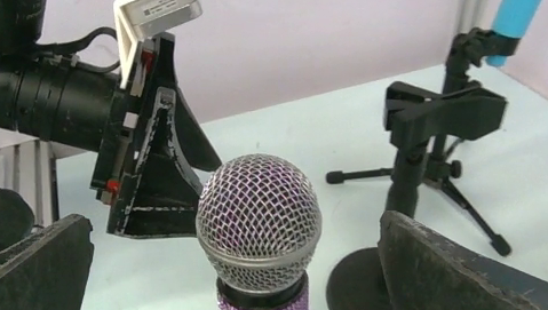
Give me the range from the camera to point [398, 70]. I need it in m.

Approx. 0.906 metres.

Give me the range from the camera to point [352, 222]. I need it in m.

Approx. 0.568 metres.

Give me the range from the camera to point [197, 267]. I need it in m.

Approx. 0.522 metres.

Give me the range from the camera to point [198, 97]. I need it in m.

Approx. 0.780 metres.

